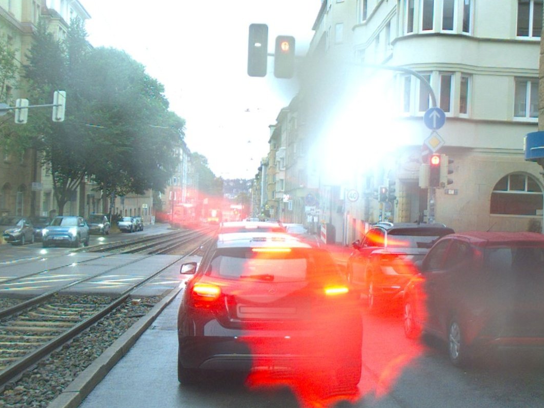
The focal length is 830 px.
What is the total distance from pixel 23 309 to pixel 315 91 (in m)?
60.3

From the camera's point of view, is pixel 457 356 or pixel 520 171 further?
pixel 520 171

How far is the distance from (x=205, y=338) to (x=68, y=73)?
53.3 meters

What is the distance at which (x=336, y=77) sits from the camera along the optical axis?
57684 mm

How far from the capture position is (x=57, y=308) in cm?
1549

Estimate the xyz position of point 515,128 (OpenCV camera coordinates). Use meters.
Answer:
(10.09, -2.98, 34.64)

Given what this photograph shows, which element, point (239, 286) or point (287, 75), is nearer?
point (239, 286)

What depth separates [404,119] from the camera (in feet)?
114

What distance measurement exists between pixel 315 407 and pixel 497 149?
2891 centimetres

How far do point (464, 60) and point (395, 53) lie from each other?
304 cm

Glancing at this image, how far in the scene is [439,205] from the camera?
113 ft

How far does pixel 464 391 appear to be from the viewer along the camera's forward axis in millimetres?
7847

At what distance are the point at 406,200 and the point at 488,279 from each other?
26.6m

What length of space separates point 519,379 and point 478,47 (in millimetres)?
27452

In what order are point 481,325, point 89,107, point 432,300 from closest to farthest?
point 481,325
point 432,300
point 89,107

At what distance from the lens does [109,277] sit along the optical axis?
21.0 meters

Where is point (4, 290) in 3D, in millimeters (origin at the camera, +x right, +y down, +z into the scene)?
(-5345, 1647, 16553)

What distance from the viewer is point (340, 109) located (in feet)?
187

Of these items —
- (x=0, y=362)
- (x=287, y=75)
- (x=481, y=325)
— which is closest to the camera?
(x=481, y=325)

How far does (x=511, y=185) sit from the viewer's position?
114 feet

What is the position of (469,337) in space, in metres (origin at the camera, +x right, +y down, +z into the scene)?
(2.15, 1.38, 9.02)

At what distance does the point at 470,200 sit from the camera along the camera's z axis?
34555mm

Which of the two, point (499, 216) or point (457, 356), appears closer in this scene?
point (457, 356)
